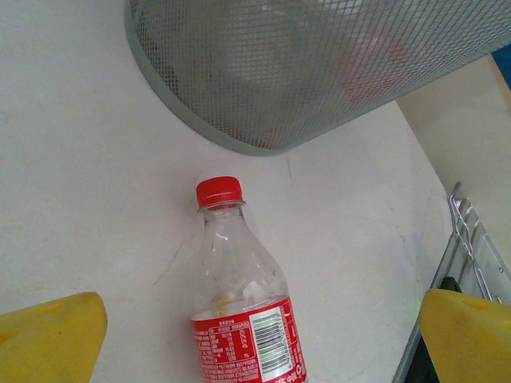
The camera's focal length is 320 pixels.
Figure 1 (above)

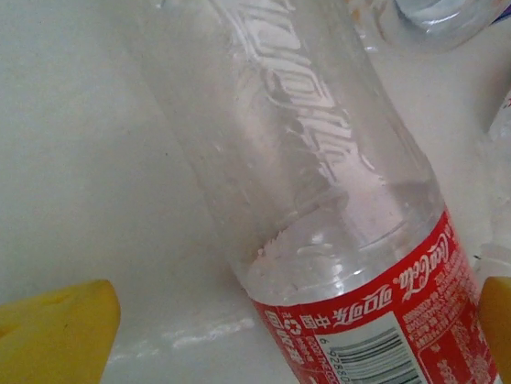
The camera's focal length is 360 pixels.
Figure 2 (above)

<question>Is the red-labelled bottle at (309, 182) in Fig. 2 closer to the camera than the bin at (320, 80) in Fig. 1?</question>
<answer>Yep</answer>
